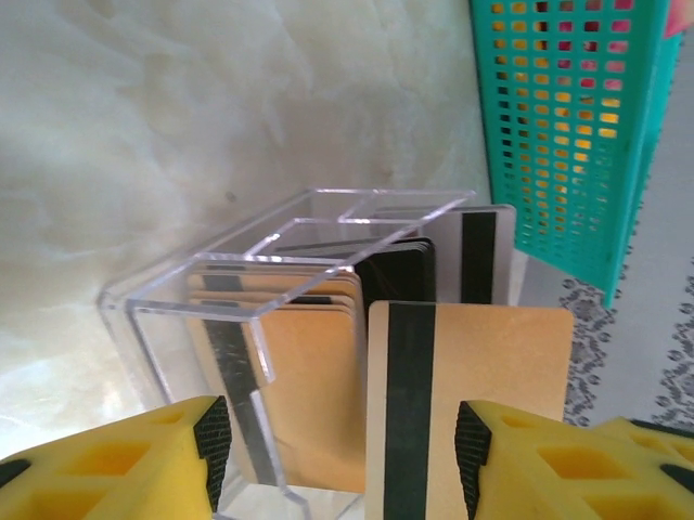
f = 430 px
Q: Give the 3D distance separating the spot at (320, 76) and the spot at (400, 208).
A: 65 mm
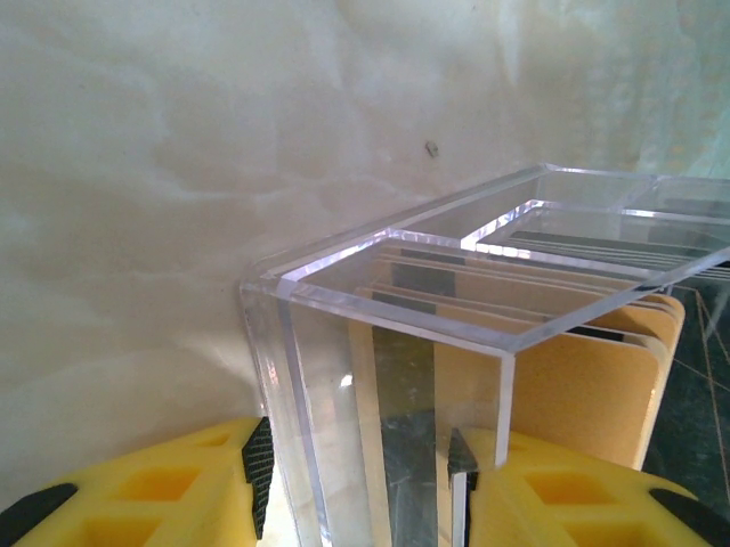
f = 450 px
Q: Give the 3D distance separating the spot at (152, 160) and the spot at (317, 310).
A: 34 mm
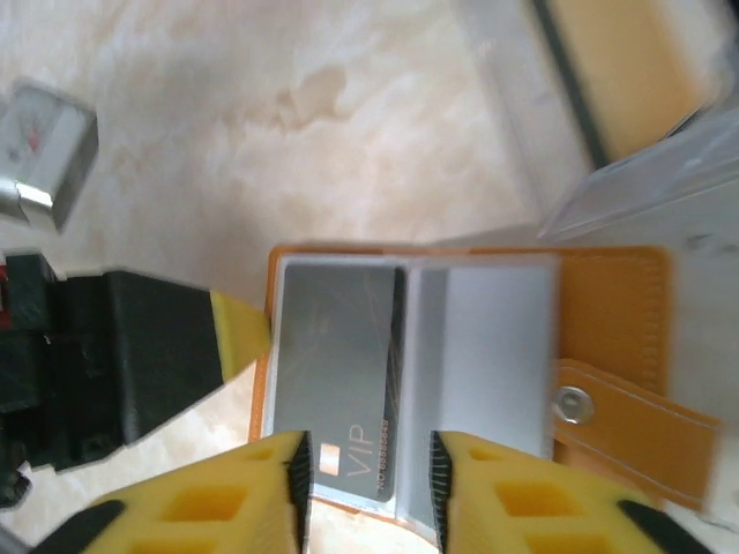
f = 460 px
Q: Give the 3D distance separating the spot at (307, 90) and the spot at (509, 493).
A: 190 mm
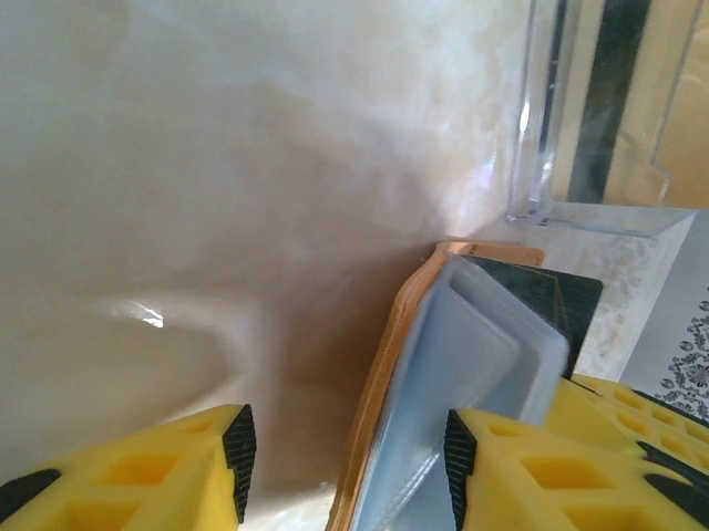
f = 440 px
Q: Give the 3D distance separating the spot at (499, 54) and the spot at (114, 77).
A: 110 mm
